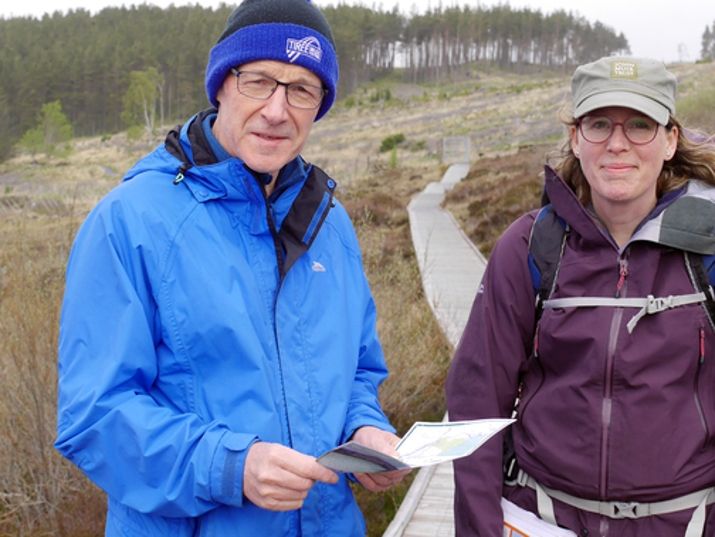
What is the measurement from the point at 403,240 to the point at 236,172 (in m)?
13.2

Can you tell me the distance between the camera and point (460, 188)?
2108cm

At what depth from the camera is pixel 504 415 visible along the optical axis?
6.48 feet

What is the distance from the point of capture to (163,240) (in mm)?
1413

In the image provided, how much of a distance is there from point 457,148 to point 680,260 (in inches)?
1262

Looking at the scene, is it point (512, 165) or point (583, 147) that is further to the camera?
point (512, 165)

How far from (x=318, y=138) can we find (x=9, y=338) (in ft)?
157

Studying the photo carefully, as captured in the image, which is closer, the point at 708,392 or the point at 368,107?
the point at 708,392

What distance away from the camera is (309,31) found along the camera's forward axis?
1.64 metres

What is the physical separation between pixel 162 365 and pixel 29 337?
10.5 feet

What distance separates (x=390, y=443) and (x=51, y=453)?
136 inches

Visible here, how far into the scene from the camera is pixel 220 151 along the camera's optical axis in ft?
5.31

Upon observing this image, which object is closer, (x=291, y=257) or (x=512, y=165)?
(x=291, y=257)

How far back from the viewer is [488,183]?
2021 cm

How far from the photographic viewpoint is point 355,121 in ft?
194

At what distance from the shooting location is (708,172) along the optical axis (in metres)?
1.91

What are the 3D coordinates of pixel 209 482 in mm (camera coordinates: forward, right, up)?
(1290, -292, -420)

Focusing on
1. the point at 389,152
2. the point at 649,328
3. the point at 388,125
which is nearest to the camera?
the point at 649,328

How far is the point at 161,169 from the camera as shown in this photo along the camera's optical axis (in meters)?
1.52

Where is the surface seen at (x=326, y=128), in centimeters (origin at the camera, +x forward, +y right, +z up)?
(5714, -268, 1208)

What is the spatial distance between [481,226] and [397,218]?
402 cm

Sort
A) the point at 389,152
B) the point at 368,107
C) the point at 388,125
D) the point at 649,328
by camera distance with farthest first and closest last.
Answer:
the point at 368,107, the point at 388,125, the point at 389,152, the point at 649,328

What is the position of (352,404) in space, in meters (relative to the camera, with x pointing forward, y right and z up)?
(1.79, -0.02, -0.36)
